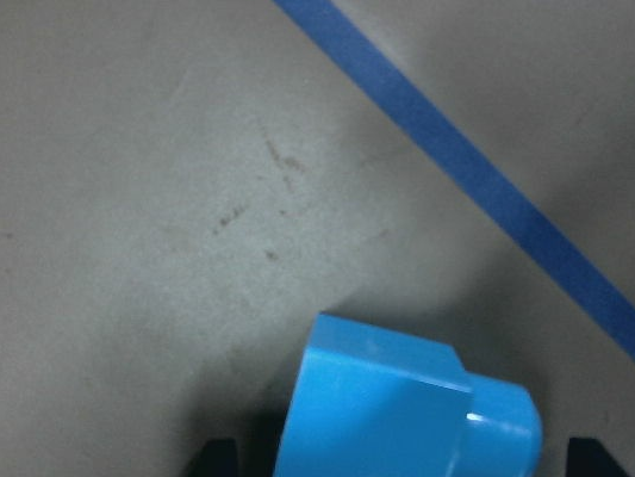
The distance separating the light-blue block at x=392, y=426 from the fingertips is 1.8 inches.
